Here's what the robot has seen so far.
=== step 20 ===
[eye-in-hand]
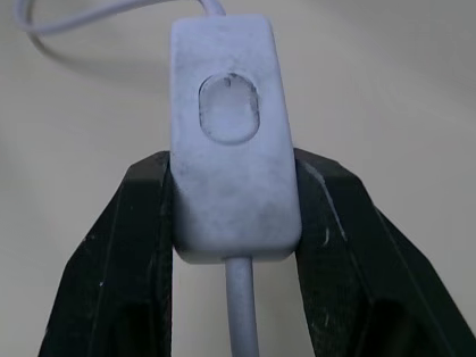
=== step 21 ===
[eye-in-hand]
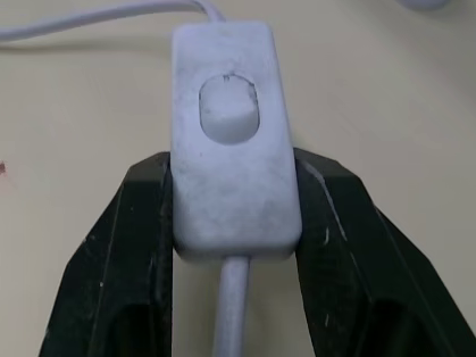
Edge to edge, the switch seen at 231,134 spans 1 cm.
